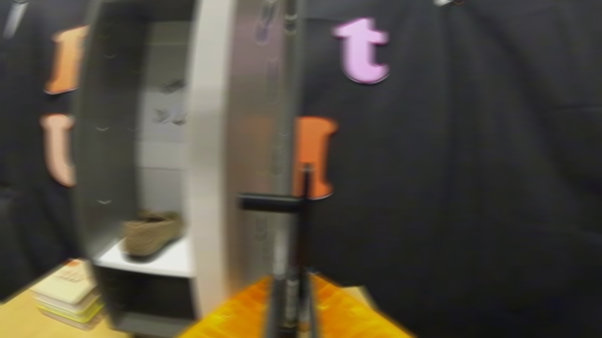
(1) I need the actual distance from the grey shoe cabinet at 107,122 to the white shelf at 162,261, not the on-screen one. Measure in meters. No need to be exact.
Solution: 0.35
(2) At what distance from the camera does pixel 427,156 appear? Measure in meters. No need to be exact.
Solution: 1.09
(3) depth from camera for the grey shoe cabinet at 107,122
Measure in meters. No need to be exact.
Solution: 0.54
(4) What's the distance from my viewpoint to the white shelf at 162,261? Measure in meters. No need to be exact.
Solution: 0.51
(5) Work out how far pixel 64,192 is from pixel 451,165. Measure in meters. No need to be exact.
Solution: 1.53
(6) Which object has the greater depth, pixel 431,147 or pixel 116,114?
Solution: pixel 431,147
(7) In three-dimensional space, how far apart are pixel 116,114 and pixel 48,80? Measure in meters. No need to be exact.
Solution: 0.70
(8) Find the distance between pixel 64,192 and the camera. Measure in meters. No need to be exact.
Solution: 0.90
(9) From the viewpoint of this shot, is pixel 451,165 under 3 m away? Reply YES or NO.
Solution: YES
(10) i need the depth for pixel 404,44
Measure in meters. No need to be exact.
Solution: 1.04
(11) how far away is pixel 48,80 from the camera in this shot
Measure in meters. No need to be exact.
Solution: 0.83
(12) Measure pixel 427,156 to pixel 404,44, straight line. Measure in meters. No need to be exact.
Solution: 0.51
